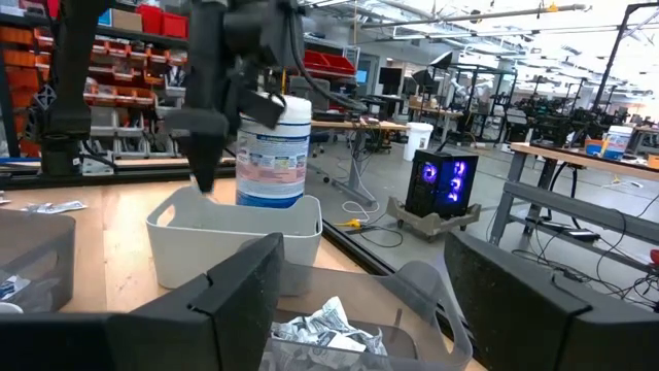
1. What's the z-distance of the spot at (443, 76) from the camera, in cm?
Approximately 511.1 cm.
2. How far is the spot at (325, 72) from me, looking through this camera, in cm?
Approximately 355.2 cm.
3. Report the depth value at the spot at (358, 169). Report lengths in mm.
Approximately 3490 mm.
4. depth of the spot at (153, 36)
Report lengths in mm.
Approximately 2062 mm.
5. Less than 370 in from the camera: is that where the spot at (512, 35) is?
Yes.
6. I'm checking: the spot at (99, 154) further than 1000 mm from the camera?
No.
